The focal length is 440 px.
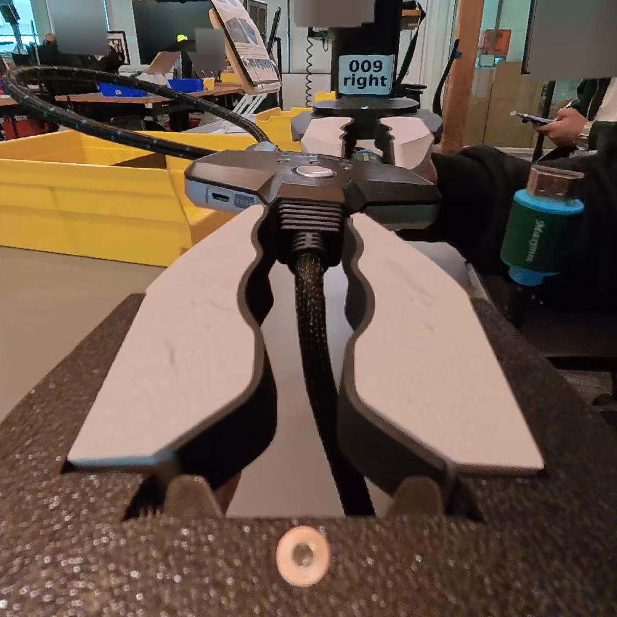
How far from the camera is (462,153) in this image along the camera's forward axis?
37.4 cm

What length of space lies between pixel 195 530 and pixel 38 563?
19 mm

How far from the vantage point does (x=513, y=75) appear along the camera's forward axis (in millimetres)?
4510

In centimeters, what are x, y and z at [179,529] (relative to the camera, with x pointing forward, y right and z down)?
(5.5, -1.5, 2.5)

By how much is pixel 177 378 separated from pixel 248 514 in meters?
0.157

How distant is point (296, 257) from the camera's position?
0.129 m

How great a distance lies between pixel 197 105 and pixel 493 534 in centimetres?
27.8

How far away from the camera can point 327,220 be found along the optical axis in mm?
130

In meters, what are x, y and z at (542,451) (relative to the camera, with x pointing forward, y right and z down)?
(0.067, 0.034, 0.020)

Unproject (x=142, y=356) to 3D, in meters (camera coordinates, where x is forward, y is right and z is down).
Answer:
(0.080, -0.029, 0.008)

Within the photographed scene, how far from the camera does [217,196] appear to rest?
0.157 meters

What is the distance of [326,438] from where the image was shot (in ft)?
0.396

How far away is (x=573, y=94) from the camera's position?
3142 mm

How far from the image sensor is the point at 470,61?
10.920 feet

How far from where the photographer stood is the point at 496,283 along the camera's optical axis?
39.9cm
